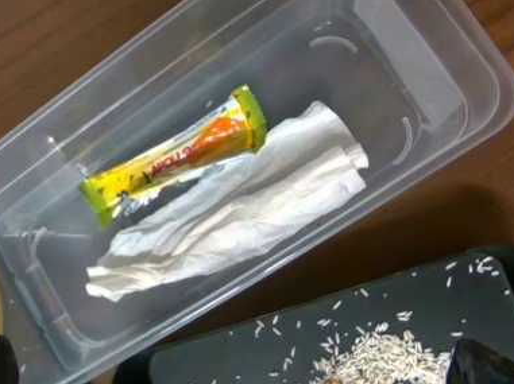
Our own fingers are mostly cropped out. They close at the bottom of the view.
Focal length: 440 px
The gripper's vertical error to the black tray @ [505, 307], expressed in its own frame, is 4 inches down.
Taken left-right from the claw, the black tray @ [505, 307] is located 7 inches right.
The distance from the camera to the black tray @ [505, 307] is 11 inches.
